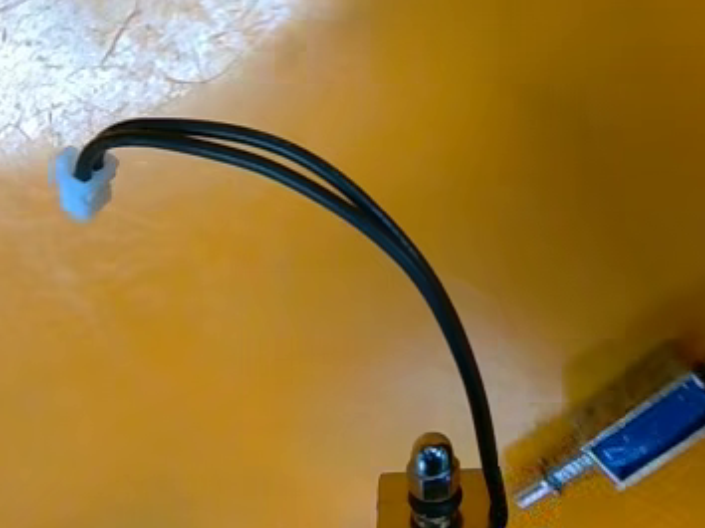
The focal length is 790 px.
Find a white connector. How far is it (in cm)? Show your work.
Position in the image: (78, 200)
Edges: (50, 180), (111, 189)
Span in pixels = √((111 − 50)² + (189 − 180)²) = 62 px
Actual span ≈ 1.2 cm
Depth = focal length × actual span ÷ span in pixels = 790 × 1.2 ÷ 62 = 15.3 cm
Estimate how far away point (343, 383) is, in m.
0.178
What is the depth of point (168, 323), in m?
0.170
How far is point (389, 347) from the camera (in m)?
0.175
